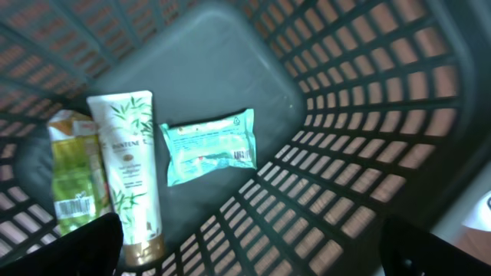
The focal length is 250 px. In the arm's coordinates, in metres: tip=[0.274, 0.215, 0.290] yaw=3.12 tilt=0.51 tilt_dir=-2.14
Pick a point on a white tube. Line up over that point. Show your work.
White tube: at (121, 110)
Spot straight below the gripper: (193, 158)
Error right in the picture ≈ -0.088 m
Error up in the picture ≈ 0.061 m
Picture right, in the arm's axes = (cos(yaw), sin(yaw)) = (cos(3.12), sin(3.12)) = (-1.000, 0.022)
Picture up, in the arm's axes = (-sin(yaw), cos(yaw)) = (-0.022, -1.000)
Move = error right * picture right + error up * picture up = -0.088 * (-1.000, 0.022) + 0.061 * (-0.022, -1.000) = (0.087, -0.063) m
Goal = tip + move = (0.274, 0.215) + (0.087, -0.063) = (0.361, 0.152) m
Length of the move = sqrt(0.087^2 + (-0.063)^2) = 0.107 m
Lined up to begin with (within 0.02 m)? 0.107 >= 0.02, so no
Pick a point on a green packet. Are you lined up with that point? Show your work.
Green packet: at (210, 146)
Spot straight below the gripper: (193, 158)
Error right in the picture ≈ 0.024 m
Error up in the picture ≈ 0.017 m
Picture right, in the arm's axes = (cos(yaw), sin(yaw)) = (cos(3.12), sin(3.12)) = (-1.000, 0.022)
Picture up, in the arm's axes = (-sin(yaw), cos(yaw)) = (-0.022, -1.000)
Move = error right * picture right + error up * picture up = 0.024 * (-1.000, 0.022) + 0.017 * (-0.022, -1.000) = (-0.024, -0.016) m
Goal = tip + move = (0.274, 0.215) + (-0.024, -0.016) = (0.250, 0.199) m
Length of the move = sqrt((-0.024)^2 + (-0.016)^2) = 0.029 m
Lined up (within 0.02 m)? 0.029 >= 0.02, so no
